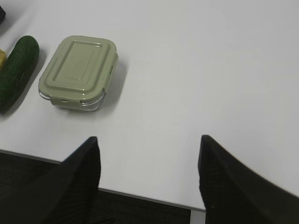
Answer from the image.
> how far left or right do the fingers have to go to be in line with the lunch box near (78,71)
left by 107 millimetres
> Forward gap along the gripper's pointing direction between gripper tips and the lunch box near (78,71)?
about 263 millimetres
